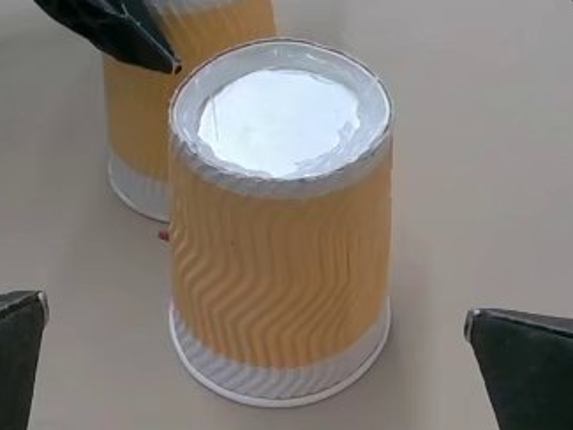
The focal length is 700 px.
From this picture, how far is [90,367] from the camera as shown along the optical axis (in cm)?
21.8

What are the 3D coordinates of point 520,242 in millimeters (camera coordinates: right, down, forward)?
(84, 10, 263)

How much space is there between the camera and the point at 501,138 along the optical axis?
0.306 m

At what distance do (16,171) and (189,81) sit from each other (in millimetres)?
130

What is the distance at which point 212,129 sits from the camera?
6.76 inches

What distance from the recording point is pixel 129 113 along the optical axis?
0.766 feet

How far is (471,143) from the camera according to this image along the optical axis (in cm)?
30.2

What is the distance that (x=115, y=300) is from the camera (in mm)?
236

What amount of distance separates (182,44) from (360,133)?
73mm

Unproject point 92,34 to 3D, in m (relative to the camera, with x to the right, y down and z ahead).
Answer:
(-0.053, -0.050, 0.192)

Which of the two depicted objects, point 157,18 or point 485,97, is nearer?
point 157,18

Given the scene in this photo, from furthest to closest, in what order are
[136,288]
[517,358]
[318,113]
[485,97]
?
[485,97] > [136,288] > [318,113] > [517,358]

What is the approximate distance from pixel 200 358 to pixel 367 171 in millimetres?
78

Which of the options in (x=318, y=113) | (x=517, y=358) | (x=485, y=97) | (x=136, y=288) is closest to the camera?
(x=517, y=358)

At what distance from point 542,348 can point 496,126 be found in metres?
0.238

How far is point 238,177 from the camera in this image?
16.3 centimetres

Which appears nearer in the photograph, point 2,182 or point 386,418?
point 386,418

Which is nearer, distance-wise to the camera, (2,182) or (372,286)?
(372,286)

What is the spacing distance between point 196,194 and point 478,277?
0.121 metres

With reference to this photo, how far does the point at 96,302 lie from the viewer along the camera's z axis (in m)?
0.235

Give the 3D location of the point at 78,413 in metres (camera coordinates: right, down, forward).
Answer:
(-0.064, 0.061, 0.206)

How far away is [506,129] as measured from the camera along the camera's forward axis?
31.0 centimetres
